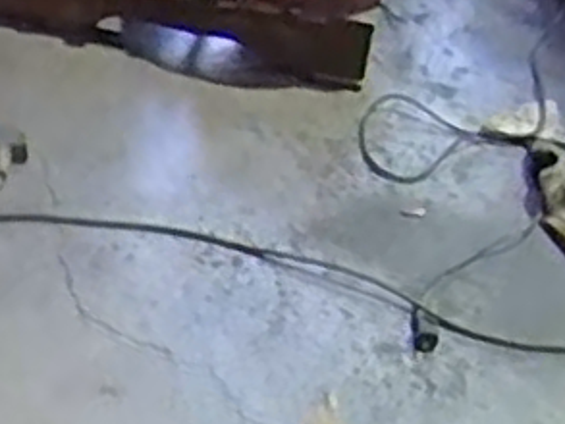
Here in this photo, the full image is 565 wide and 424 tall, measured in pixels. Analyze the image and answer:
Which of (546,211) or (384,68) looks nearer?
(546,211)

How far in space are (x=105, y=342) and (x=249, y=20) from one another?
0.605 m

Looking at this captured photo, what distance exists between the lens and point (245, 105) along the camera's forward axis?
1.712m

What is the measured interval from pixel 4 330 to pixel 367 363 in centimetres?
44.7

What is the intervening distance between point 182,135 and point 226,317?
339 mm

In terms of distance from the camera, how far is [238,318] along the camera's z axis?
140.2 cm

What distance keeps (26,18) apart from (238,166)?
507 mm

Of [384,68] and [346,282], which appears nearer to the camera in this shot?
[346,282]

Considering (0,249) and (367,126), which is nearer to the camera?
(0,249)

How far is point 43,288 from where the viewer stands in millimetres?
1423

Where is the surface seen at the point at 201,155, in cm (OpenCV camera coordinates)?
(-11.8, -8.3, 161.1)

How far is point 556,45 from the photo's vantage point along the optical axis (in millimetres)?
1794

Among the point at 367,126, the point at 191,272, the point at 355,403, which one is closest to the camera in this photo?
the point at 355,403

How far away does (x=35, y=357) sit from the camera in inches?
52.98

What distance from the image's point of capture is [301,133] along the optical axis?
1.658 m

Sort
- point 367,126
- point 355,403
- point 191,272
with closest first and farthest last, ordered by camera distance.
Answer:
point 355,403, point 191,272, point 367,126

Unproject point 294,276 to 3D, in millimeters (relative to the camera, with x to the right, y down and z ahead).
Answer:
(14, 83, 1443)

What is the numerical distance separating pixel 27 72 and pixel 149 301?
537 millimetres

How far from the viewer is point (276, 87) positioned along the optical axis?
1.741m

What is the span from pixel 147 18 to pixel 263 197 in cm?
41.4

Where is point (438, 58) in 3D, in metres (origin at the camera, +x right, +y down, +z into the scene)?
(0.247, -0.244, 1.799)

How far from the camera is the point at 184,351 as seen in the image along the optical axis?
4.477ft

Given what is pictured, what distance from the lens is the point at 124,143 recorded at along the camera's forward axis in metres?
1.615
